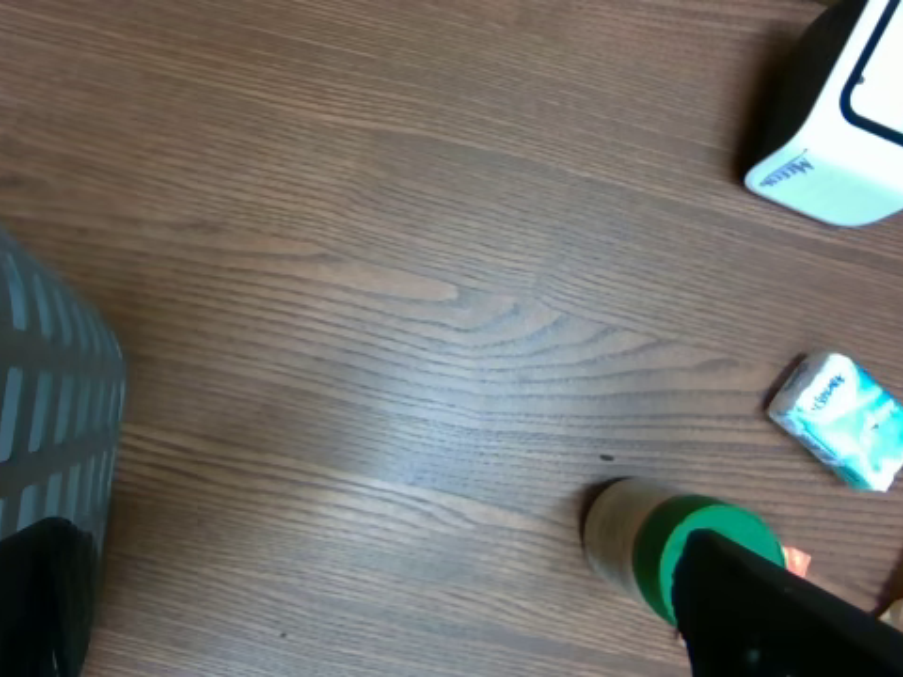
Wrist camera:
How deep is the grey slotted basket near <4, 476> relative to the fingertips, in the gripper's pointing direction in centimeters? 6.7 centimetres.
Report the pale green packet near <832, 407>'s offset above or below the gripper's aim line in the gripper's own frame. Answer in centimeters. Down by 12.3 centimetres.
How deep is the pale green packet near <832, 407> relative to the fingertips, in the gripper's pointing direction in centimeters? 23.8 centimetres.
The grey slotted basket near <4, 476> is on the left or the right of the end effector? Left.
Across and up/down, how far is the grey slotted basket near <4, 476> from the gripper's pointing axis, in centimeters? Left by 10.7 centimetres; down by 3.9 centimetres.
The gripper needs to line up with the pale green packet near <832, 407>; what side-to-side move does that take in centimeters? Right by 27.1 centimetres.
